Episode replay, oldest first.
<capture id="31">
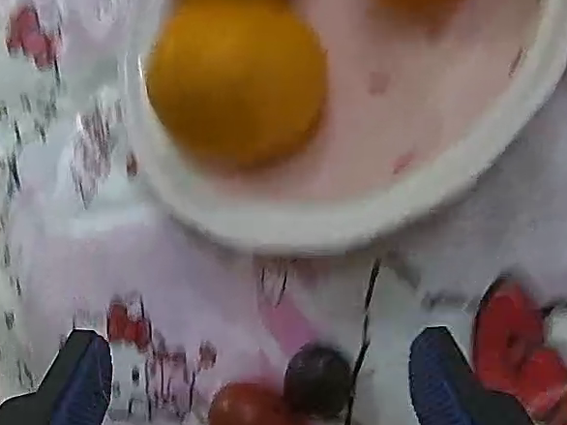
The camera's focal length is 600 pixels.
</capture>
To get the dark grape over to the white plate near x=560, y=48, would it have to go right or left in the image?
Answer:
right
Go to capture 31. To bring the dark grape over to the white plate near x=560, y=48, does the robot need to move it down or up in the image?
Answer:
up
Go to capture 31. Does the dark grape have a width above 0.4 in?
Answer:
yes
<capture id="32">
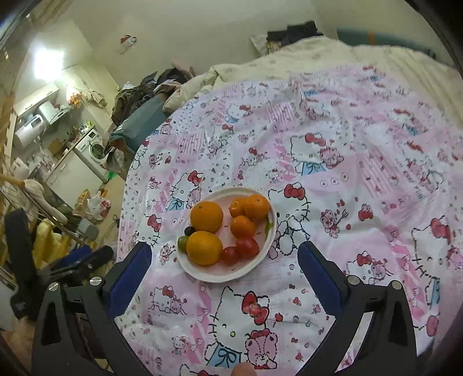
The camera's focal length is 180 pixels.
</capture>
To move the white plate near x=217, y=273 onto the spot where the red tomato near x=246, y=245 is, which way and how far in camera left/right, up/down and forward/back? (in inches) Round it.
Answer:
2 right, 2 up, 0 back
